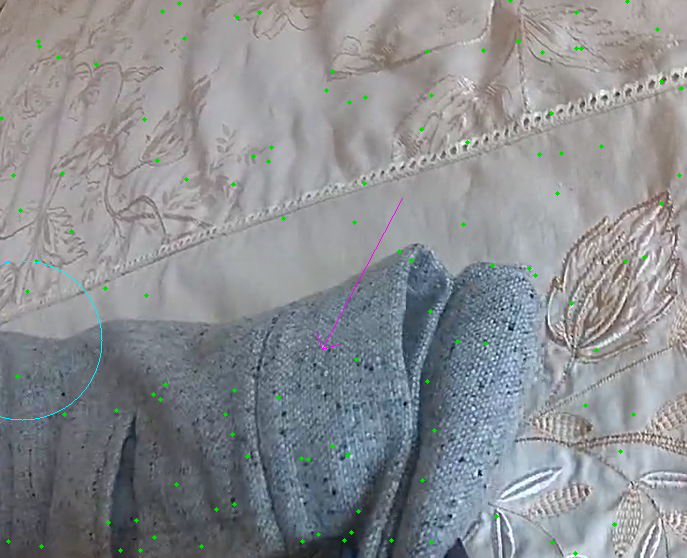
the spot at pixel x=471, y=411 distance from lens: 13.7 centimeters
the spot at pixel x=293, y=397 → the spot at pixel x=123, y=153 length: 32.9 centimeters
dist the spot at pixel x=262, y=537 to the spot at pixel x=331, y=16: 30.6 centimeters
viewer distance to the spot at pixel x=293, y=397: 14.9 centimeters
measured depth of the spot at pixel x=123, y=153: 43.1 centimeters
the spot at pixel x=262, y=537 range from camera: 14.2 centimeters
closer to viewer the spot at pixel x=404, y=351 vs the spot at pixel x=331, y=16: the spot at pixel x=404, y=351
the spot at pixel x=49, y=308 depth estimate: 39.9 centimeters
